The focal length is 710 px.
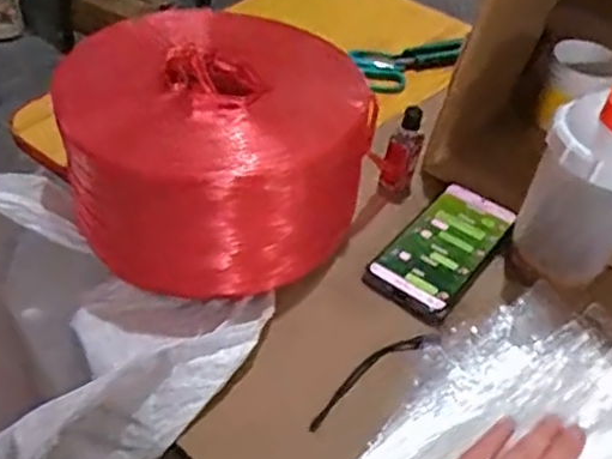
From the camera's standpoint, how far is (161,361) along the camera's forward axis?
50.0cm

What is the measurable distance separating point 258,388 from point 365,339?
0.103 m

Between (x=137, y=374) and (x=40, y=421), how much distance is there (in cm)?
9.0

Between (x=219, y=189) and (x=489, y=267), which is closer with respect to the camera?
(x=219, y=189)

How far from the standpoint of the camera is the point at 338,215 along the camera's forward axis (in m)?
0.596

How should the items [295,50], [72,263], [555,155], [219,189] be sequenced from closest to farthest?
[219,189]
[555,155]
[295,50]
[72,263]

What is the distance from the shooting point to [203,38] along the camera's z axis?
62.9cm

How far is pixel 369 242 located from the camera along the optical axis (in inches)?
25.91

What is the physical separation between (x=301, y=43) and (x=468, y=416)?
345 mm

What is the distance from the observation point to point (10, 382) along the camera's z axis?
0.769 metres

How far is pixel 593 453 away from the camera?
1.615ft

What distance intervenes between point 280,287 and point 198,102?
16.6 centimetres

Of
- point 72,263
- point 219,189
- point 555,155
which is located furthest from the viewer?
point 72,263

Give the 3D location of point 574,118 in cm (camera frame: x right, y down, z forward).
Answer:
(20.3, -8.5, 55.5)

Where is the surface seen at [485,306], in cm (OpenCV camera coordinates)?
(15.2, 6.5, 61.7)

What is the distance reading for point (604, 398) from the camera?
0.518m

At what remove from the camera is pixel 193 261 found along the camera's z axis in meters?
0.554

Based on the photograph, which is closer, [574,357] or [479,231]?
[574,357]

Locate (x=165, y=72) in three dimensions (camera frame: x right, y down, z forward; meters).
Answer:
(-0.120, -0.134, 0.602)

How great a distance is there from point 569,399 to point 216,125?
12.82 inches

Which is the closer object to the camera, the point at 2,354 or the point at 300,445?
the point at 300,445

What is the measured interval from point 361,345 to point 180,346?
15.1cm

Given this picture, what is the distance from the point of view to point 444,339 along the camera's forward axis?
0.590 m
